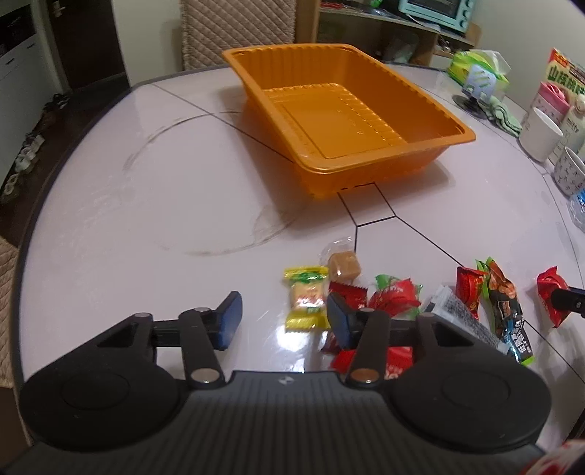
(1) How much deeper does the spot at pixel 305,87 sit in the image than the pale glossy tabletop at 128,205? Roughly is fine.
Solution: about 143 millimetres
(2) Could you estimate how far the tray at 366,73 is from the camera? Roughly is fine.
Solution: about 348 millimetres
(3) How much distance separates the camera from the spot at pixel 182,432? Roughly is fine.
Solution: about 40 millimetres
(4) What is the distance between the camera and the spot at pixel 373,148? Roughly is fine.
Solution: about 302 millimetres
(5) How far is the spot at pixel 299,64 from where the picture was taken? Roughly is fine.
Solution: about 360 millimetres
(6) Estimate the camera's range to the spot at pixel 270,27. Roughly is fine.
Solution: about 830 millimetres
